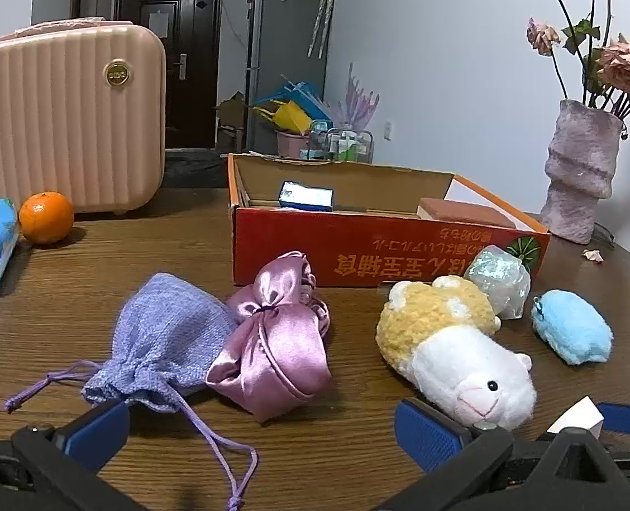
1. Give me the depth of the lilac drawstring pouch at (165, 340). Use millimeters. Digits only.
211
2. Depth-wise, which is further back, the pink ribbed case at (48, 117) or the pale shiny ball at (497, 279)?
pink ribbed case
3. From this vantage point, how far off is the red cardboard box at (383, 256)? Use millimeters. Digits only.
361
4. How far is pixel (572, 36) beyond the white sponge wedge at (576, 415) as seen from the camera? Use millimeters. Digits only.
270
5. distance from the red cardboard box at (383, 256) to the yellow-and-white plush hamster at (456, 346)? Use millimeters. Digits only.
147
